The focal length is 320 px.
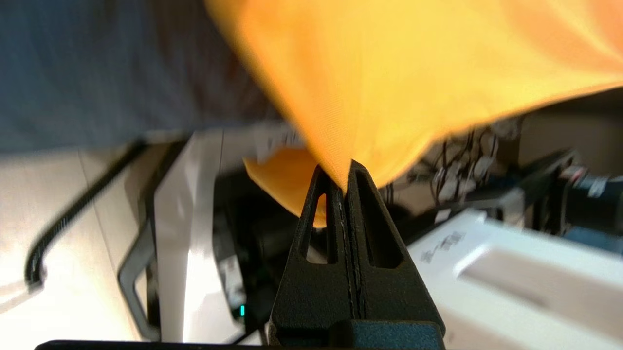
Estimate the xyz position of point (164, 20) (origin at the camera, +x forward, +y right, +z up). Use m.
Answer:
(0.139, -0.064, 0.070)

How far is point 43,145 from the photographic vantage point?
0.551 feet

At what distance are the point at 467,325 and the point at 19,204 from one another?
2.222 ft

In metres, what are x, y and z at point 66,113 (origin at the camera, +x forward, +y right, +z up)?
(0.153, -0.119, 0.032)

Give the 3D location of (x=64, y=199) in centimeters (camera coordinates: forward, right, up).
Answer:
(56.3, -43.9, -3.6)

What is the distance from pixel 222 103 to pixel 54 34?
0.311 feet

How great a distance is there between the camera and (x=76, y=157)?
0.560 metres

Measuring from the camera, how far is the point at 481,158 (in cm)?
120.3

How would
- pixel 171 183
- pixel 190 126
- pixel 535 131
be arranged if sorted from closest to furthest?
1. pixel 190 126
2. pixel 171 183
3. pixel 535 131

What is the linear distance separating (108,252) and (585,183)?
2.704ft

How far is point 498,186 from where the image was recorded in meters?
0.425

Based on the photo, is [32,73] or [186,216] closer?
[32,73]

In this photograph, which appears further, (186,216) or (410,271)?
(186,216)

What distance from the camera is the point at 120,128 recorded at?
0.183 meters

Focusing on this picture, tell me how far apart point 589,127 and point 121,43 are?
1.303 metres

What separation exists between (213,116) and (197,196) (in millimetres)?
288

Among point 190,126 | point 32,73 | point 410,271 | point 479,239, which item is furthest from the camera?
point 479,239

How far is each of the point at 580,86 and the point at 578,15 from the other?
53 millimetres

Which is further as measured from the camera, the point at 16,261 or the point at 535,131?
the point at 535,131

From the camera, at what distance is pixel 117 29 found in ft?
0.428

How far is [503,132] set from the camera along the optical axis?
122.6cm

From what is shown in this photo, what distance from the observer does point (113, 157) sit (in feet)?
1.933

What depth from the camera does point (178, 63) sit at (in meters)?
0.159
